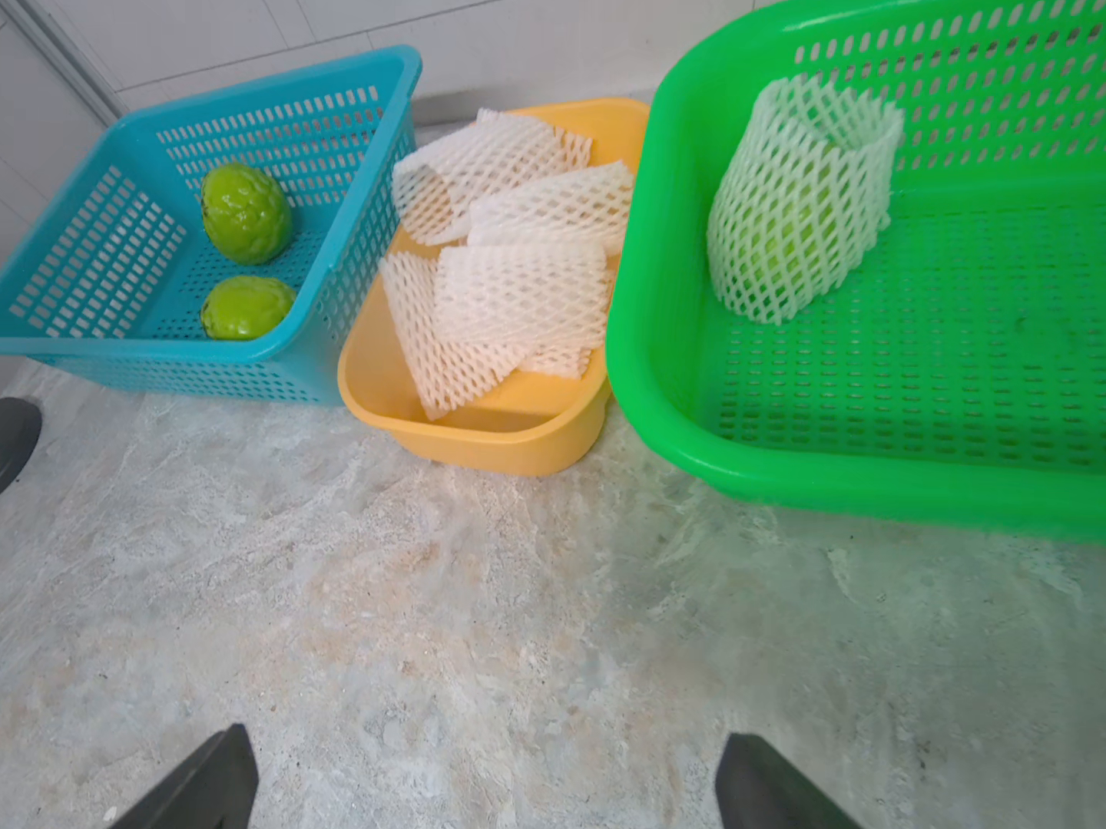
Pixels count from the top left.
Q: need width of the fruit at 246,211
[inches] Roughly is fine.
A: 3 inches
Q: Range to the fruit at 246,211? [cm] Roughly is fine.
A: 44 centimetres
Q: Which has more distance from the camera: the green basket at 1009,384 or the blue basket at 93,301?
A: The blue basket
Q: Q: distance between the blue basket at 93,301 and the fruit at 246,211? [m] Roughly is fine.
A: 0.18 metres
